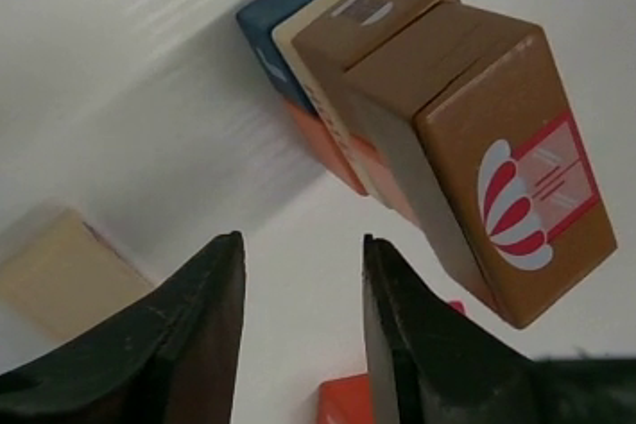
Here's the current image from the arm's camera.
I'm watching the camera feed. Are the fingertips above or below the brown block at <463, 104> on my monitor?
Below.
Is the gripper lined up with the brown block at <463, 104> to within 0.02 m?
No.
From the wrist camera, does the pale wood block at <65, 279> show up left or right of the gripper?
left
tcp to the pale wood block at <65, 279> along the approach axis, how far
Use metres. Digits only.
0.020
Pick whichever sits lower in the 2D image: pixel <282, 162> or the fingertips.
The fingertips.
